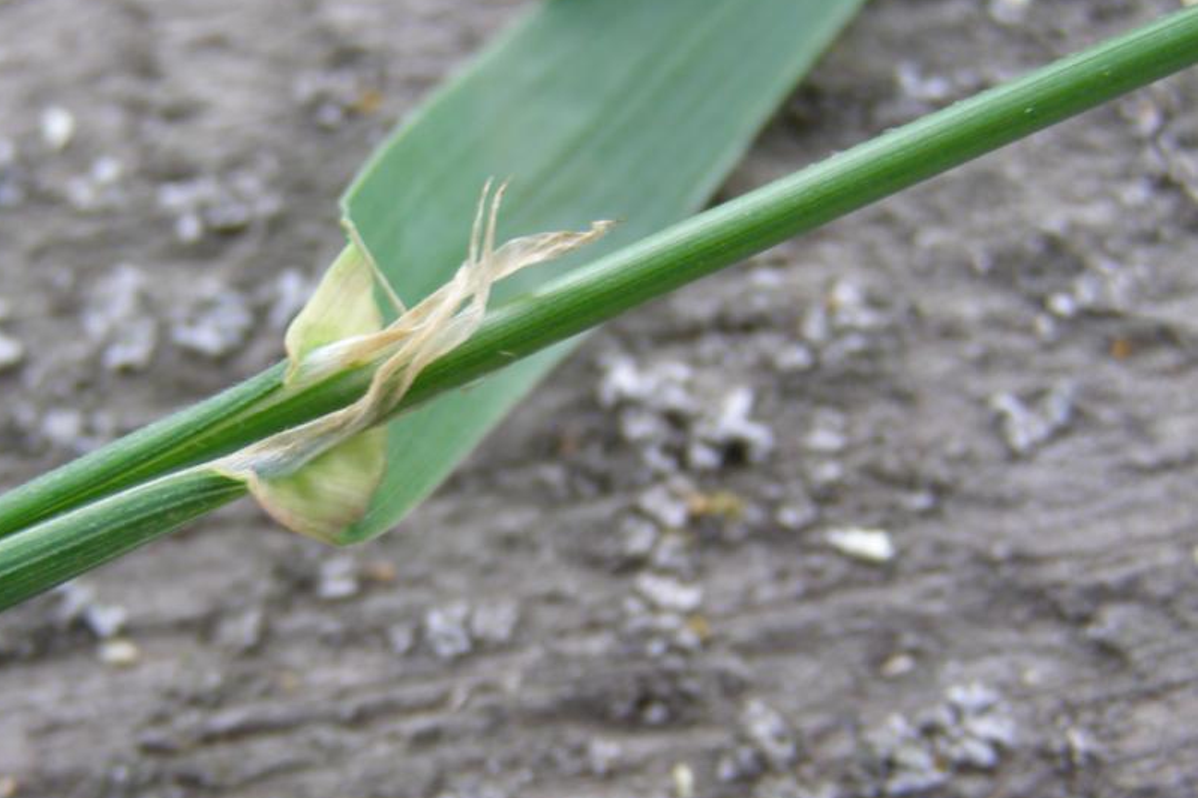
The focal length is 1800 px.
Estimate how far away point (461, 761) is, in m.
0.088
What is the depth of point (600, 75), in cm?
8.7
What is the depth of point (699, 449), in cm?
9.1
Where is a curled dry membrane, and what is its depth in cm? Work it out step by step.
Pixel: (402, 348)
Opposite edges: (263, 507), (504, 186)
Apparent size = sqrt((504 - 263)^2 + (507 - 186)^2) = 401 px
Physical size ≈ 1.4 cm
Depth = focal length * physical size / apparent size = 1800 * 1.4 / 401 = 6.3 cm
